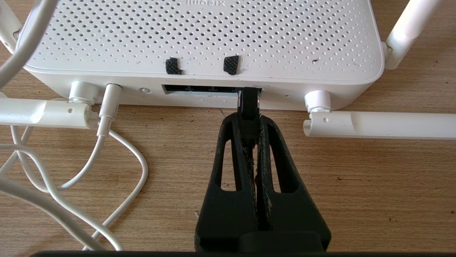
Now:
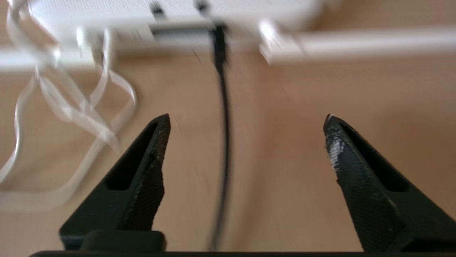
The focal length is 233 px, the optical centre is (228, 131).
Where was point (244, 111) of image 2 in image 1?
hidden
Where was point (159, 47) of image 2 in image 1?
[173, 104]
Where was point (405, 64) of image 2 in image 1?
out of view
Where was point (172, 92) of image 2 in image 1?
[185, 167]
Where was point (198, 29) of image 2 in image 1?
[224, 89]
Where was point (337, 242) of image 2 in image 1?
out of view
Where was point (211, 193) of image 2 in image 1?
out of view
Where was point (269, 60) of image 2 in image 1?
[308, 132]
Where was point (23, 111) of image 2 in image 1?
out of view
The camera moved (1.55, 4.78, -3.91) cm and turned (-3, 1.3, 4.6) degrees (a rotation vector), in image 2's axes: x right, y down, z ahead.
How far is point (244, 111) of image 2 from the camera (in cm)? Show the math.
In image 1: hidden, so can't triangulate
Depth by eye ≈ 18.4 cm
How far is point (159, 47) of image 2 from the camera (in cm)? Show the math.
In image 1: (173, 104)
Lens distortion: small
With the camera's turn undone = (173, 104) rotated by (3, -1.3, -4.6) degrees = (164, 96)
Shift in y = 96 - 47 = 49 px
Pixels from centre = 96 - 131 = -35 px
Depth = (focal length · move down - pixels from centre · move ahead) / shift = (233 · 4.78 - (-35) · (-3.91)) / 49 = (1113.74 - 136.85) / 49 = 976.89 / 49 = 19.9 cm
